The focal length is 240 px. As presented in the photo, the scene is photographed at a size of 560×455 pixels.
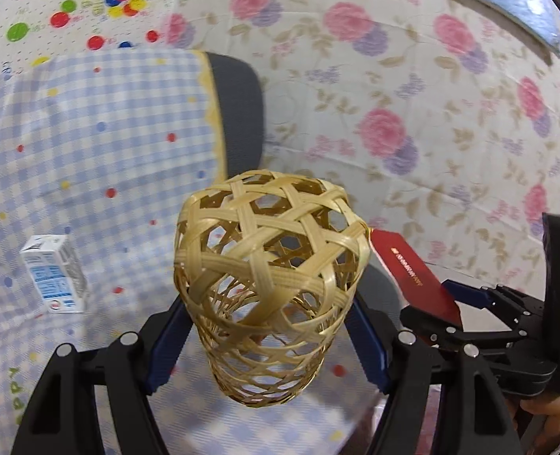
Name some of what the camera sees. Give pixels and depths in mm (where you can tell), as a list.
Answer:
- white sheet (51,6)
- blue-and-white checked tablecloth (83,129): 230 mm

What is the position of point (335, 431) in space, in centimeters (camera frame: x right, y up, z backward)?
(5.8, -20.1, -17.3)

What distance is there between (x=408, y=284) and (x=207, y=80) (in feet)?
1.421

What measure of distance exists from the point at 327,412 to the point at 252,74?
22.39 inches

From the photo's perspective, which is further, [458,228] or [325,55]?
[458,228]

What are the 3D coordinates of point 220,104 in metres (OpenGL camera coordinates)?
(-0.106, 0.223, -0.392)

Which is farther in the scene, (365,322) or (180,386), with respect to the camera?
(180,386)

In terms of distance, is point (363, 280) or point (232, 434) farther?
point (363, 280)

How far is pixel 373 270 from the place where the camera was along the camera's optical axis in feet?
1.310

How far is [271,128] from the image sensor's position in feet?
1.850

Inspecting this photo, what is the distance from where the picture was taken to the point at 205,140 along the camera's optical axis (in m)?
0.388

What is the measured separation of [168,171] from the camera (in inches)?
13.93

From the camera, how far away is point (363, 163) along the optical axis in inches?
20.69

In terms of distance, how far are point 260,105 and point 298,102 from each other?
0.355 feet

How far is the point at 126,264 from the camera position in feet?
1.091

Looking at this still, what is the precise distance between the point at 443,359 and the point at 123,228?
1.323 ft

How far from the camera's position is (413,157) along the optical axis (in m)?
0.479

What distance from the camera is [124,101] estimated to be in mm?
269
